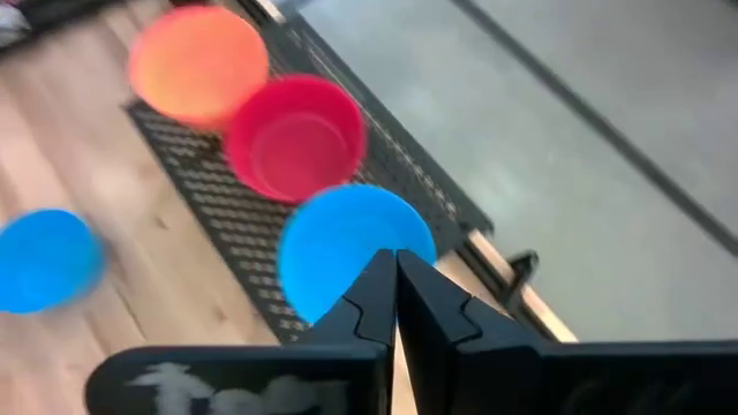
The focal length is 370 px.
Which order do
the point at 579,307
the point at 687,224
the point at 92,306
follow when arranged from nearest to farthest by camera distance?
the point at 92,306, the point at 579,307, the point at 687,224

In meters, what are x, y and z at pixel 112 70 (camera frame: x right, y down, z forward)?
(-0.381, -0.201, 0.555)

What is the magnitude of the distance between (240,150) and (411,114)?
1.264m

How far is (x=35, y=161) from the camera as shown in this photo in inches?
19.82

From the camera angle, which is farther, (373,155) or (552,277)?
(552,277)

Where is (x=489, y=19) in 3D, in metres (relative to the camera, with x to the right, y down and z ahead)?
(0.561, -0.860, 1.720)

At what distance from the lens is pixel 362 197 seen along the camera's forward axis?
314mm

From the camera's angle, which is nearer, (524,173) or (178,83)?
(178,83)

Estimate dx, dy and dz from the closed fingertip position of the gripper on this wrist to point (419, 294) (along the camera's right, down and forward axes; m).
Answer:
(0.000, 0.000, -0.031)

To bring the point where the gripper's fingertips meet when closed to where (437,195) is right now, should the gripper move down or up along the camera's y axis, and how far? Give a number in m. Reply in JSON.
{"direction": "up", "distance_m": 0.029}

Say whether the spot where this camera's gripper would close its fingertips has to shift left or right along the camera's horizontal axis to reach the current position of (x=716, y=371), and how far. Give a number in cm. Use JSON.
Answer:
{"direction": "right", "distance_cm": 2.2}

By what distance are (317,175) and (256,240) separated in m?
0.082

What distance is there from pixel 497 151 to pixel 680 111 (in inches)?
34.24

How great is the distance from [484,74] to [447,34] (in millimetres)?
261

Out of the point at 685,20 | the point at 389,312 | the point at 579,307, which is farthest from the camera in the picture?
the point at 685,20

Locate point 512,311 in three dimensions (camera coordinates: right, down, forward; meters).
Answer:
(0.174, 0.127, 0.449)

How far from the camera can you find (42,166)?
1.645ft

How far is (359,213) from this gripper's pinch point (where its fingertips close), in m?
0.208

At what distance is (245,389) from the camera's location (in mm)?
34

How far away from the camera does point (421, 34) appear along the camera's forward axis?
1.670m

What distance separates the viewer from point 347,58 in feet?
5.251

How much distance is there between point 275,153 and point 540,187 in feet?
4.322

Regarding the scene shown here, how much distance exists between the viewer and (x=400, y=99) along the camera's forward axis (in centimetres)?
154.1

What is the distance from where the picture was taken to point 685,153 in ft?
5.043

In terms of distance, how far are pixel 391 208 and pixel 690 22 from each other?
7.408 ft

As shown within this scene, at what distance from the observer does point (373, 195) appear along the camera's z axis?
0.314 metres

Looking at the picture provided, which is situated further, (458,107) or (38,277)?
(458,107)
